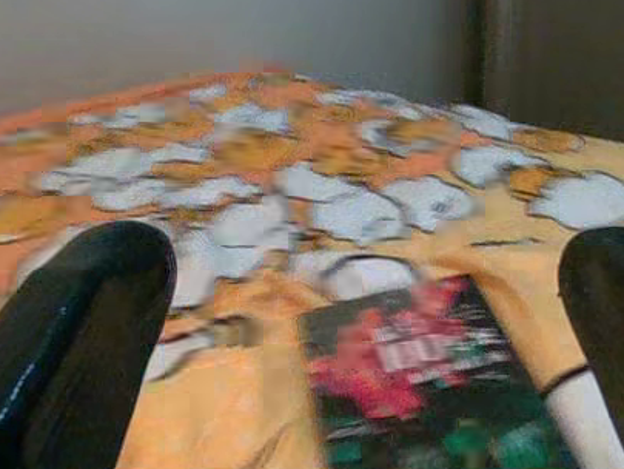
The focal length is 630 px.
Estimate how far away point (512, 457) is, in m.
0.353
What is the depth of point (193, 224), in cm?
71.2
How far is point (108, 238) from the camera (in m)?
0.090
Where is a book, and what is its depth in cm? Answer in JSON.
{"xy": [435, 420], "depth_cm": 38.3}
